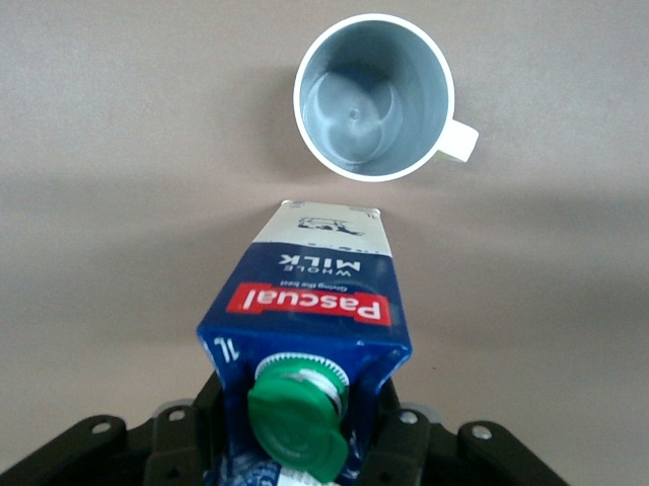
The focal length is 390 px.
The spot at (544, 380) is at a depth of 13.9 inches.
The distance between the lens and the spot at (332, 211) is 10.0 inches.
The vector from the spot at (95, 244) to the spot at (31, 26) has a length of 6.1 inches.
